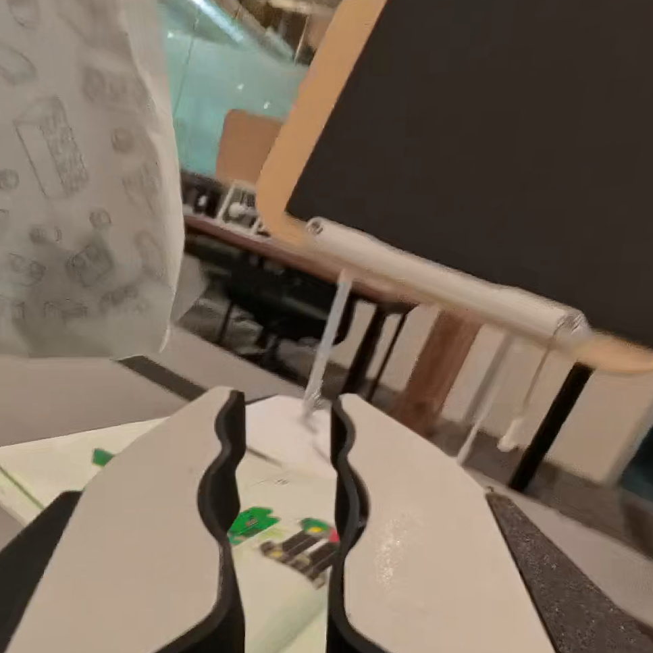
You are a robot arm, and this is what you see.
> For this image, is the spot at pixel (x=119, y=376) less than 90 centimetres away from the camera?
yes
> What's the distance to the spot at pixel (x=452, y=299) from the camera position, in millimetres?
Along the camera's viewing axis, the spot at pixel (x=452, y=299) is 404 millimetres out.
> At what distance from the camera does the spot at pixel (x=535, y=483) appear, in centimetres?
Measured from the camera, the spot at pixel (x=535, y=483) is 302.3 centimetres away.
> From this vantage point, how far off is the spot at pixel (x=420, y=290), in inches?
Seen from the camera, the spot at pixel (x=420, y=290) lies at a depth of 16.3 inches.
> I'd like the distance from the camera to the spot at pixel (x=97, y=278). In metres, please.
From the lens, the spot at pixel (x=97, y=278) is about 0.179 metres away.
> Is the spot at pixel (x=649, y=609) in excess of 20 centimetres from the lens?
yes
